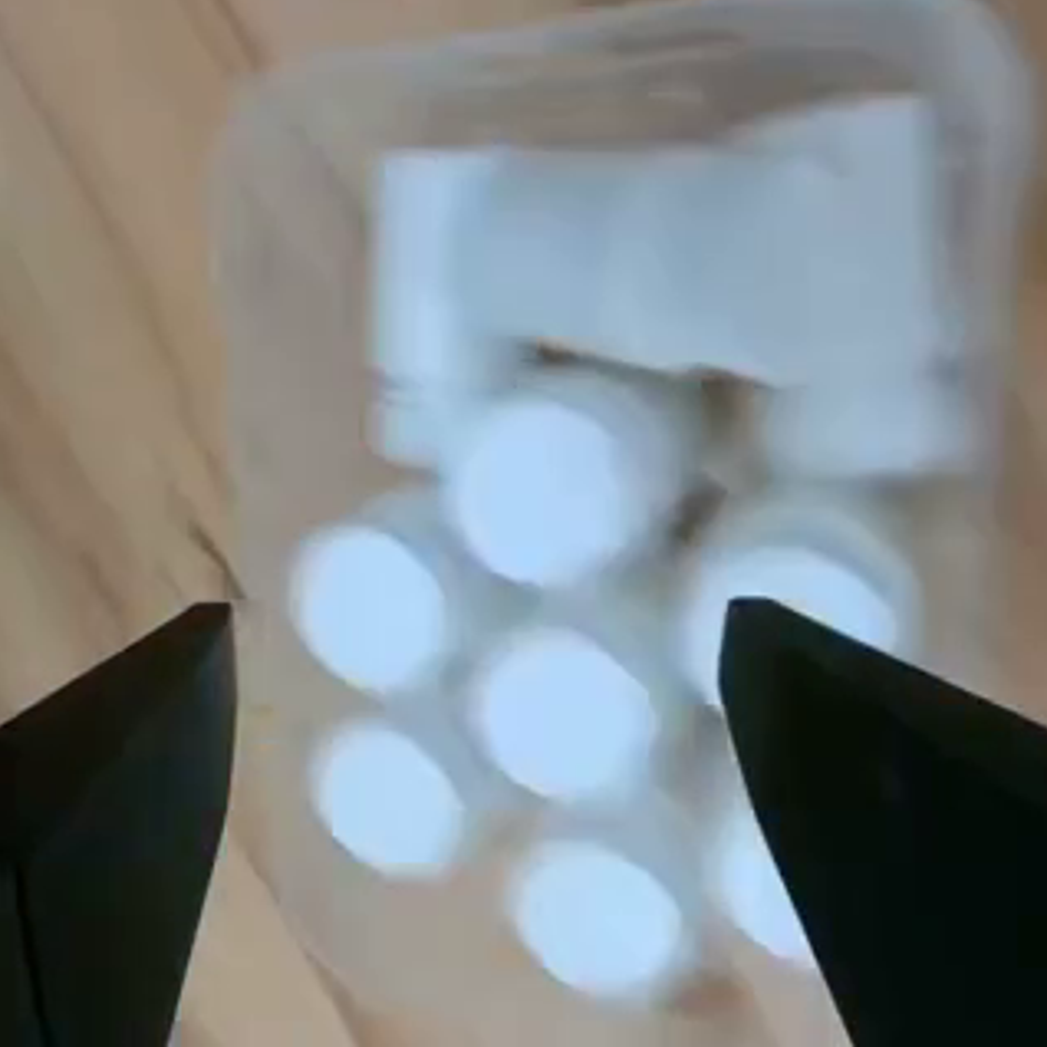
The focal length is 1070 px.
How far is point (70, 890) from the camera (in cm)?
6.5
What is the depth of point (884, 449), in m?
0.20
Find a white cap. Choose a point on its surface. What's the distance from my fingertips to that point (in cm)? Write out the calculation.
Where the fingertips would meet: pixel (492, 652), depth ≈ 11.0 cm
White cap: pixel (594, 903), depth ≈ 21.0 cm
Ahead = object depth - fingertip depth = 21.0 - 11.0 = 10.0 cm
Right of the fingertips ≈ 3.0 cm
Down from the fingertips ≈ 6.7 cm
Total distance = sqrt(ahead^2 + right^2 + down^2) = sqrt(10.0^2 + 3.0^2 + 6.7^2) = 12.4 cm
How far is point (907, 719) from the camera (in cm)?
7.6
